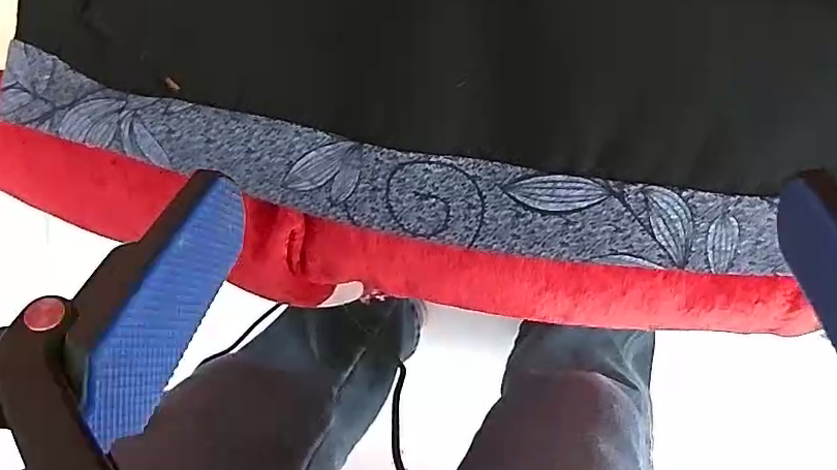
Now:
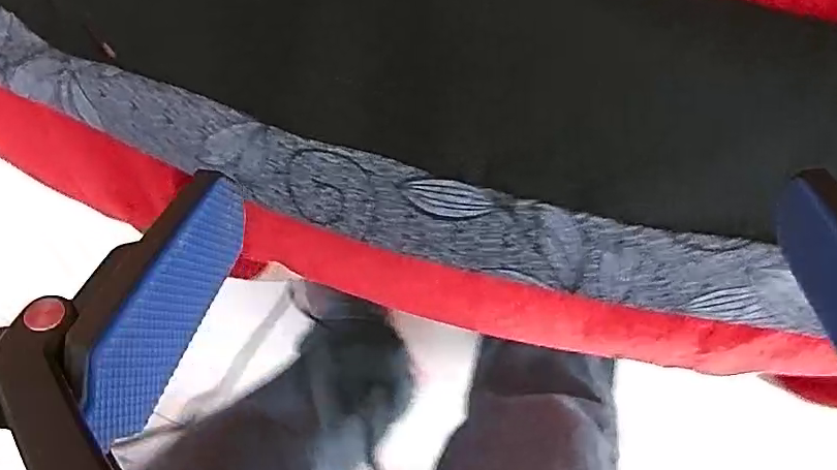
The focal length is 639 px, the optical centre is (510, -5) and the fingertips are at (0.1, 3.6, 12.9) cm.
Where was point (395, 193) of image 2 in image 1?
[503, 195]
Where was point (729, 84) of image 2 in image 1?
[808, 53]
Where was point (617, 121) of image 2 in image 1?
[715, 98]
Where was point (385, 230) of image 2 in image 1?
[494, 233]
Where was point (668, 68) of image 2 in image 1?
[754, 44]
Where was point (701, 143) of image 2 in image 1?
[789, 110]
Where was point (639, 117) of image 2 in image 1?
[733, 92]
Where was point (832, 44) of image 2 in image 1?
out of view
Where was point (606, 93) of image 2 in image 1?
[702, 73]
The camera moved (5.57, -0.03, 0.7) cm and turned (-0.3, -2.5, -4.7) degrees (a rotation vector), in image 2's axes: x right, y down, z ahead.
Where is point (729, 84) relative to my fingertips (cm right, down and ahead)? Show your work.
Match in image 1: (808, 53)
Lens distortion: too large to triangulate
Depth by eye ≈ 26.3 cm
Right of the camera ≈ 9.5 cm
Down from the camera ≈ 3.8 cm
From the fingertips = (right, down, depth) - fingertips = (9.5, 3.8, 26.3) - (0.1, 3.6, 12.9) = (9.4, 0.2, 13.4) cm
Would closing now pinch that exact spot? no
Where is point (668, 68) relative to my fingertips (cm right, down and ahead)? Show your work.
Match in image 1: (754, 44)
Lens distortion: too large to triangulate
Depth by eye ≈ 26.6 cm
Right of the camera = (x - centre x) × depth / focal length = (668 - 510) × 26.6 / 639 = 6.6 cm
Down from the camera = (y - centre y) × depth / focal length = (68 - (-5)) × 26.6 / 639 = 3.0 cm
From the fingertips = (right, down, depth) - fingertips = (6.6, 3.0, 26.6) - (0.1, 3.6, 12.9) = (6.5, -0.6, 13.7) cm
Would closing now pinch that exact spot? no
